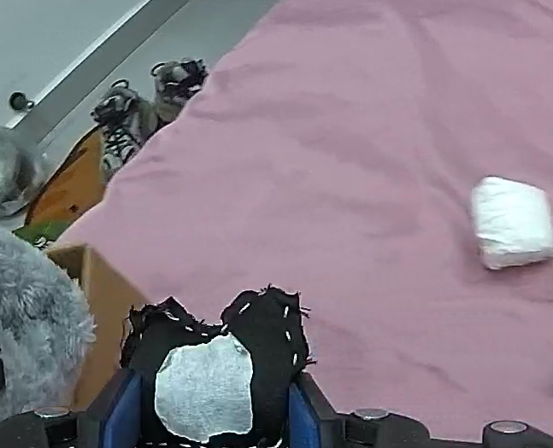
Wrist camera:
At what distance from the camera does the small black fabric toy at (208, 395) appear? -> 12.8 centimeters
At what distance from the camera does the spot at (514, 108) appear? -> 40.2 centimeters
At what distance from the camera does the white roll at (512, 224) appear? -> 32.4 centimeters
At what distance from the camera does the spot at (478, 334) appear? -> 31.6 centimeters
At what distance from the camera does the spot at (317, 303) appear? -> 36.1 centimeters
